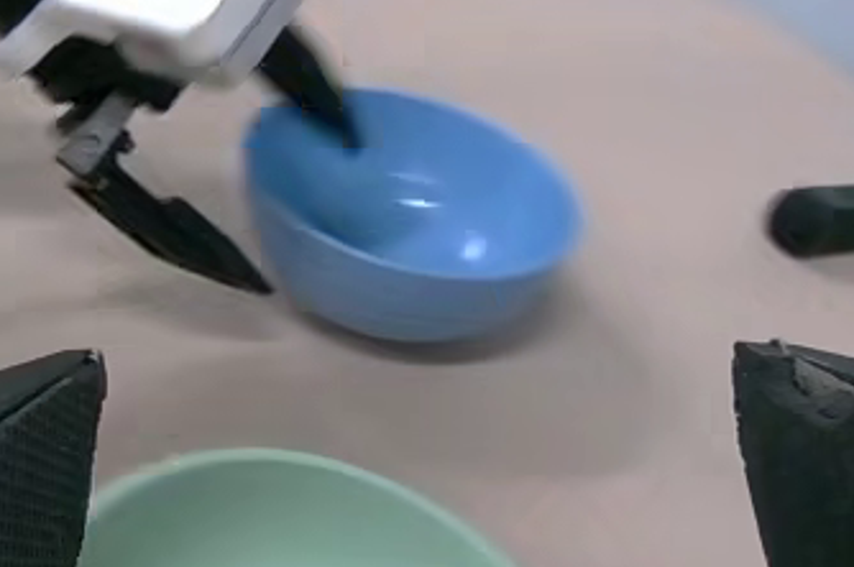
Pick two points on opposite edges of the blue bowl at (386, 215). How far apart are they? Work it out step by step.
Real span ≈ 12.4 cm
Endpoints: (254, 215), (579, 215)
Span in pixels = 579 - 254 = 325 px
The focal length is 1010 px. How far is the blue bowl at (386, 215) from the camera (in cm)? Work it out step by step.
Depth = focal length × real span / span in pixels = 1010 × 12.4 / 325 = 38.5 cm
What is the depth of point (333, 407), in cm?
34.3
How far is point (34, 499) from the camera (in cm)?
8.2
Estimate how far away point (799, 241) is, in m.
0.491
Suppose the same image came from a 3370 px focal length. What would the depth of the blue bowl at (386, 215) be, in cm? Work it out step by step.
Depth = focal length × real span / span in pixels = 3370 × 12.4 / 325 = 128.6 cm
